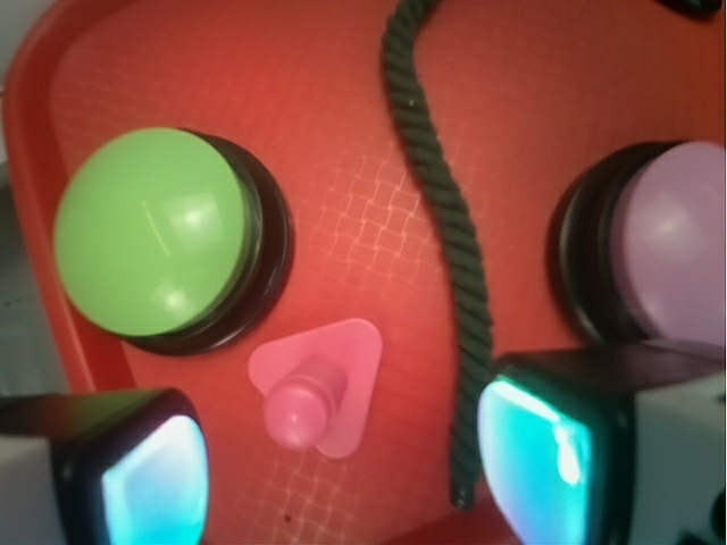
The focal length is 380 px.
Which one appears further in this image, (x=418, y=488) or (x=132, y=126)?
(x=132, y=126)

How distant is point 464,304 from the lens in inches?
5.15

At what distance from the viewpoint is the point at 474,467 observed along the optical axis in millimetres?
126

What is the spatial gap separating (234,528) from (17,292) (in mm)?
143

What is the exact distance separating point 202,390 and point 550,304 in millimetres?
136

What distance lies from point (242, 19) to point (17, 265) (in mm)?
154

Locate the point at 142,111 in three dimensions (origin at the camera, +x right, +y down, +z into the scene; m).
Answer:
(-0.090, -0.074, 0.161)

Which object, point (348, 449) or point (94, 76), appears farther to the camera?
point (94, 76)

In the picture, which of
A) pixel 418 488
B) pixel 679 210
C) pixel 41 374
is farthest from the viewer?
pixel 41 374

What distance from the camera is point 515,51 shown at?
14.9 centimetres

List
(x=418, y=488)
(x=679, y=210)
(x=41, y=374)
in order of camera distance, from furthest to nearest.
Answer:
(x=41, y=374) → (x=418, y=488) → (x=679, y=210)

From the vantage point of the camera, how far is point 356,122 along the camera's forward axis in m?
0.151

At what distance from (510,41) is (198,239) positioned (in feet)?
0.487

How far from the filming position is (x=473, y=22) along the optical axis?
0.499 ft

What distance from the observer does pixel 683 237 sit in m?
0.101

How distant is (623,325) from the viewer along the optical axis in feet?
0.363

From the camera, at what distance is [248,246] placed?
0.405 ft

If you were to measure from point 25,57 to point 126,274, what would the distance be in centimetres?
14.1

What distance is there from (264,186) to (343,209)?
3.2 cm

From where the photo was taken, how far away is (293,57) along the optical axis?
0.515ft

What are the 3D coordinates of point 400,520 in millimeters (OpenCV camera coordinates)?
(20, 89, 132)

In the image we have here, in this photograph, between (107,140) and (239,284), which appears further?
(107,140)

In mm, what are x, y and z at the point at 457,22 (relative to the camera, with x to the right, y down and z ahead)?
(48, -109, 152)
